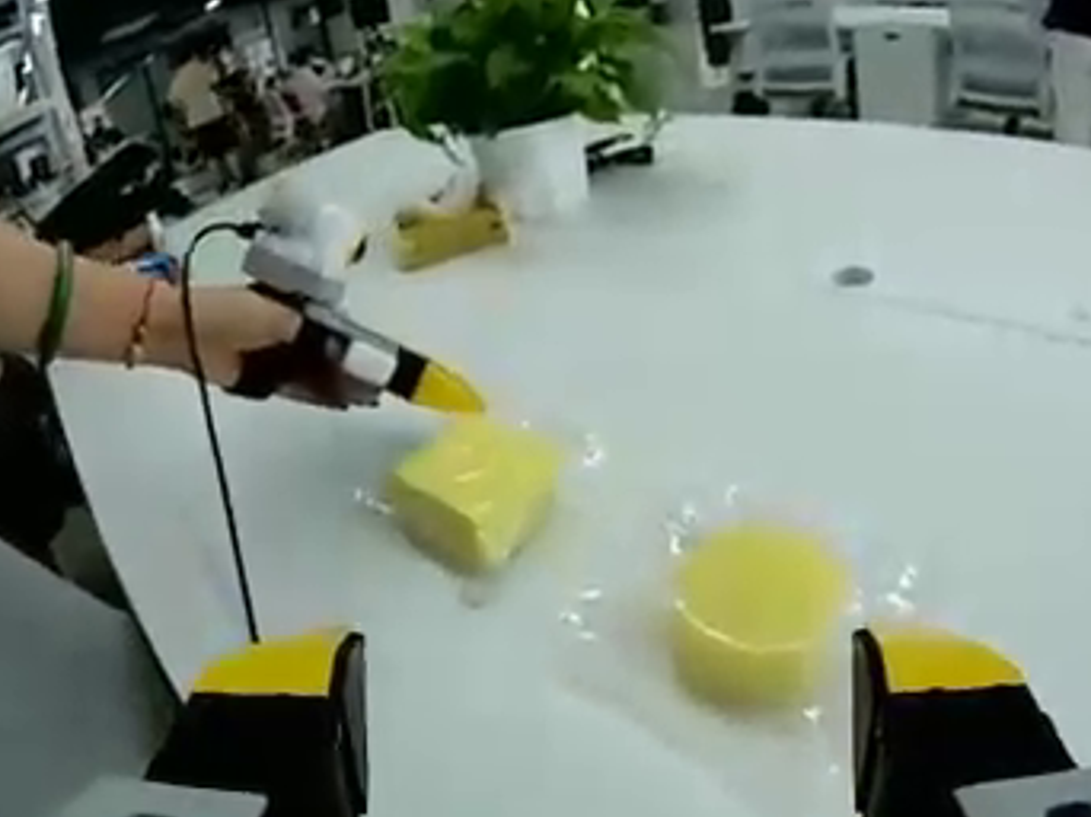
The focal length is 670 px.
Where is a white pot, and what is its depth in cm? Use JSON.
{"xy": [534, 164], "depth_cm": 82.0}
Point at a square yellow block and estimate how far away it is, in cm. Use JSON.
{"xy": [470, 496], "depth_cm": 36.0}
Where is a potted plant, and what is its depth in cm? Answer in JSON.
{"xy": [492, 74], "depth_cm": 67.4}
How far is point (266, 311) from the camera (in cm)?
38.3
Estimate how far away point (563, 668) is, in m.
0.30
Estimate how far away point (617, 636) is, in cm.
31.0
